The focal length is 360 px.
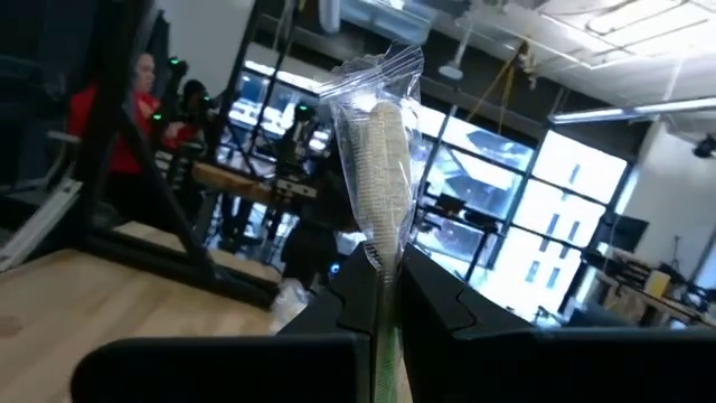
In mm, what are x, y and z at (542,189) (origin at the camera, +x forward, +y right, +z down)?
(4624, 2370, -101)

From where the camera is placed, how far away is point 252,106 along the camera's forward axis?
352.0 centimetres

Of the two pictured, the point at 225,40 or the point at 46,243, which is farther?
the point at 225,40

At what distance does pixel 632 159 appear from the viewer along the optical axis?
180.35 inches

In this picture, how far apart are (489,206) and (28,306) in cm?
472.6

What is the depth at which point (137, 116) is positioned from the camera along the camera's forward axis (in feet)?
1.854

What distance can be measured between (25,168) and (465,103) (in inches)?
166.59

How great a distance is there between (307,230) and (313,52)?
385.6 cm

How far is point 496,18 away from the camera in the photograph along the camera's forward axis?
11.899 ft

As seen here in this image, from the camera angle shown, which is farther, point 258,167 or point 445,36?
point 445,36

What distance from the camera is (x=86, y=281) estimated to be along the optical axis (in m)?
0.497

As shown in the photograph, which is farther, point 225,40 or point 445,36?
point 445,36

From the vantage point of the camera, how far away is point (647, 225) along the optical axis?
3373mm

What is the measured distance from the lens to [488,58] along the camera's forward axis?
436.9cm

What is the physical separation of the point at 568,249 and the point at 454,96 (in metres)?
2.418

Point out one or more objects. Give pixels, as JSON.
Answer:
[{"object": "clear wrapper", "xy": [380, 133]}]

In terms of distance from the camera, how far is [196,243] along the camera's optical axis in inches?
23.16

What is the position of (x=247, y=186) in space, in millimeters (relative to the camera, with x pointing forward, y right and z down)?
(1561, -463, -48)
